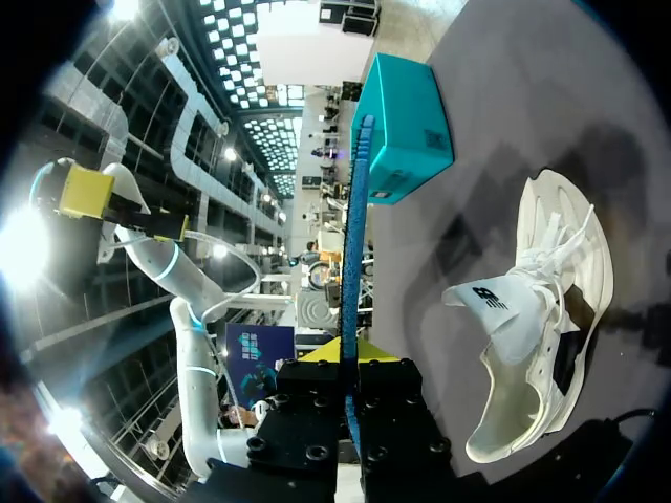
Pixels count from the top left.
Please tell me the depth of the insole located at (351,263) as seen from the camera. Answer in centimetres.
~8.2 cm
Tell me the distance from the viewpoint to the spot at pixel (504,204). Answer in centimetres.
~24.9 cm
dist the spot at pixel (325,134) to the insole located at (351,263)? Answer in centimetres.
~719.1 cm
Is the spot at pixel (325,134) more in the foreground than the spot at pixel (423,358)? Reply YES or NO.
NO
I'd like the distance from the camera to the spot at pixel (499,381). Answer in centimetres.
~15.2 cm
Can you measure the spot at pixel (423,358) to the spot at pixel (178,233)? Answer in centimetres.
~53.2 cm
